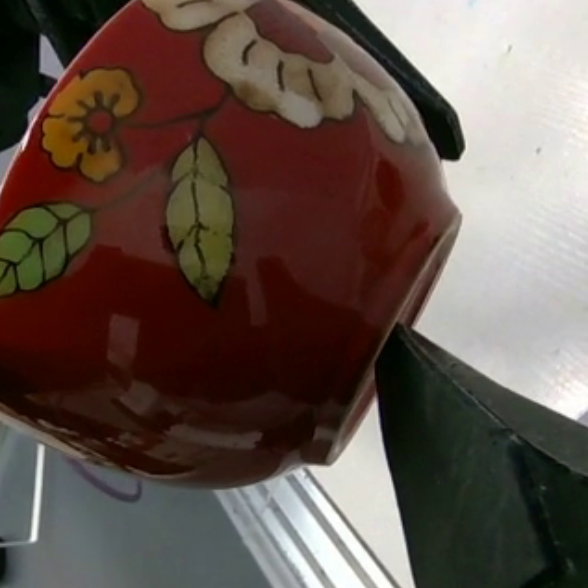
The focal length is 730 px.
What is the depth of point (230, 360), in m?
0.116
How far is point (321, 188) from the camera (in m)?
0.117
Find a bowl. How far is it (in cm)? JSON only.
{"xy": [221, 217], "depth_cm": 11.4}
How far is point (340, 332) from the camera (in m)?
0.120
